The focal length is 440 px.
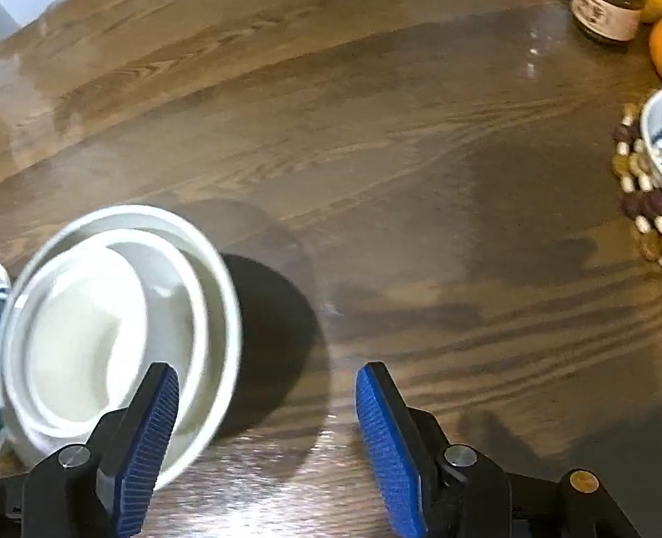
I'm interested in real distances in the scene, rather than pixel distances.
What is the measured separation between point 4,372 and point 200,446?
0.114 meters

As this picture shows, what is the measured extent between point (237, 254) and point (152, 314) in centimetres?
8.0

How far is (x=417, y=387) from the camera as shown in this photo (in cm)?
19.8

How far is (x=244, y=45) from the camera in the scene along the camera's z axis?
0.310 meters

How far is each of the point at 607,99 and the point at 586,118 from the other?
0.096 ft

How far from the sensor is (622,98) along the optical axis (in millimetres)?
237

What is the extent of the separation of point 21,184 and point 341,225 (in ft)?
0.924

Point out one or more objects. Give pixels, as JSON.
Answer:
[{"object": "beaded trivet", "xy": [655, 215]}]

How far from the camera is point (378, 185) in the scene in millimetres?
241

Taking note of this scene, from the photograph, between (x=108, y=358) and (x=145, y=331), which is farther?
(x=108, y=358)

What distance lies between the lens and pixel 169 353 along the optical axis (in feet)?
0.541

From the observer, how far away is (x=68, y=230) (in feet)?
0.639

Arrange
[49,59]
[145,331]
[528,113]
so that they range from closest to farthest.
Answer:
1. [145,331]
2. [528,113]
3. [49,59]

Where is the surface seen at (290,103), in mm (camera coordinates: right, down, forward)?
(-25, -110, 276)

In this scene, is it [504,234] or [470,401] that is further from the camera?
[504,234]

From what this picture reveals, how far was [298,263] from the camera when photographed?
23.1 centimetres

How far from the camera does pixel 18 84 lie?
1.225 feet

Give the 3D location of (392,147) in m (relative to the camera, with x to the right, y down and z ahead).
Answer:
(0.037, -0.071, 0.250)
